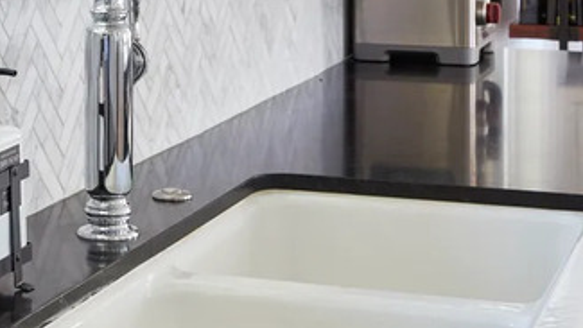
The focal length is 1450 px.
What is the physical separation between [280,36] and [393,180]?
704mm

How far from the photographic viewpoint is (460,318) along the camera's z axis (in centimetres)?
144

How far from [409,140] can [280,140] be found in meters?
0.19

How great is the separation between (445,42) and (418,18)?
70 millimetres

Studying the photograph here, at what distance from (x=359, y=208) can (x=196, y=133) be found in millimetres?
427

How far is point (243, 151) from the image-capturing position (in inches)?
82.8

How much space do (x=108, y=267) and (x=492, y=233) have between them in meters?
0.53

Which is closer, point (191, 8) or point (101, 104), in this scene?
point (101, 104)

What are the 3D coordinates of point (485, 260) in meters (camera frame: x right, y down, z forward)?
(0.25, 0.12, 1.84)

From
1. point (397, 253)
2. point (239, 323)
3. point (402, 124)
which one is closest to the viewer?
point (239, 323)

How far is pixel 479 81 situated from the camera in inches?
105

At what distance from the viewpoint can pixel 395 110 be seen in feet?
7.86

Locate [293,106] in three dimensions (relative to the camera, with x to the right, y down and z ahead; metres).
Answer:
(0.00, -0.10, 2.44)

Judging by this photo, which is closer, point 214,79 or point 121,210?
point 121,210

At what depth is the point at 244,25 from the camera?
240cm

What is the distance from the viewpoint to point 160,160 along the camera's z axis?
2071 mm

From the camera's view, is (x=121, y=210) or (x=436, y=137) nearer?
(x=121, y=210)

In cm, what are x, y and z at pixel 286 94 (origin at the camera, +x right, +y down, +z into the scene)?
(-1, -12, 256)

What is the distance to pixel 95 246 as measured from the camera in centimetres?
163

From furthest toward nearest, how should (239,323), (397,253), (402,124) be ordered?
(402,124), (397,253), (239,323)

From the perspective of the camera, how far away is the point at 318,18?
273cm

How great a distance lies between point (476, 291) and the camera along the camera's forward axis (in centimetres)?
183

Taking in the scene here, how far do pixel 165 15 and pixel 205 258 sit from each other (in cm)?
50
